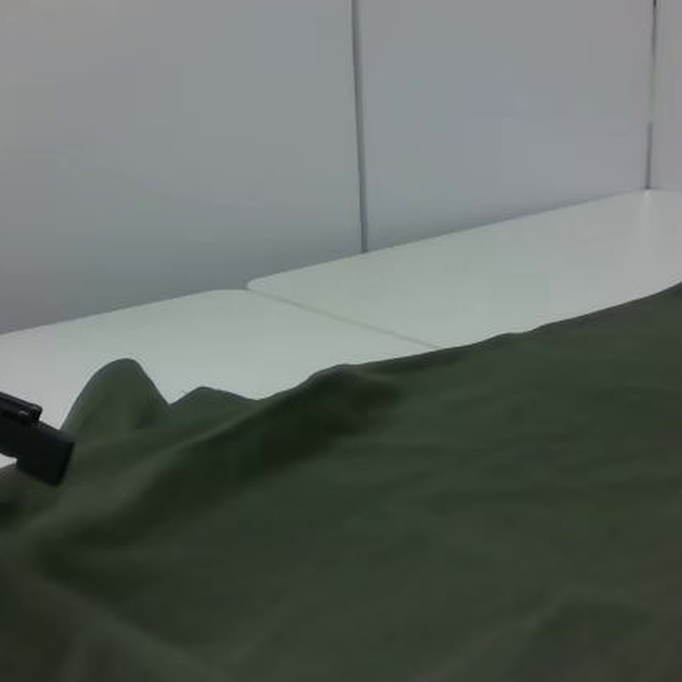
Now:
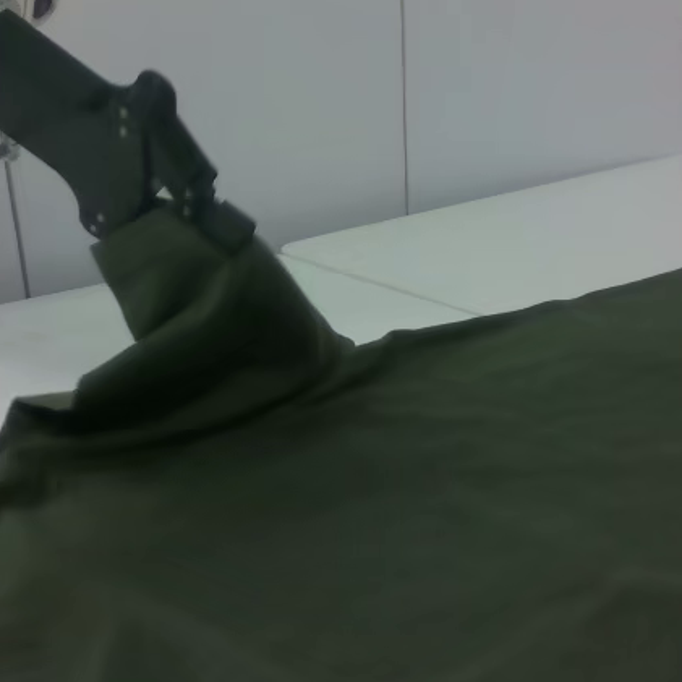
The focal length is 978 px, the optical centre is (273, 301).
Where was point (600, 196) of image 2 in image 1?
[553, 233]
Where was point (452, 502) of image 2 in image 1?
[406, 525]
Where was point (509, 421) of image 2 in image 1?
[461, 449]
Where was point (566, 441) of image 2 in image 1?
[513, 467]
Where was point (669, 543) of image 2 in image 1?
[605, 560]
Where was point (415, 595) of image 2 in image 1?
[369, 612]
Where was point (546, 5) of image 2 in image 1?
[499, 51]
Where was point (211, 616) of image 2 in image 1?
[177, 635]
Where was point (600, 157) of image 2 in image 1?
[553, 195]
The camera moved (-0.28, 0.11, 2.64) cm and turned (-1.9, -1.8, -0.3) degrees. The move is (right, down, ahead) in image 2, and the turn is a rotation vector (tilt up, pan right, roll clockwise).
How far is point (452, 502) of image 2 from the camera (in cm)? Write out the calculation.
Match in image 1: (406, 525)
Lens distortion: small
Without the rotation = (406, 525) rotated by (1.9, 1.8, 0.3) degrees = (435, 493)
Parallax in x = 435 − 452 = -17 px
Pixels from centre = 435 − 273 = 162 px
Depth = (focal length × move right − pixels from centre × move ahead) / parallax = (978 × (-0.28) − 162 × 2.64) / (-17) = (-273.84 − 427.68) / (-17) = -701.52 / (-17) = 41.3 cm
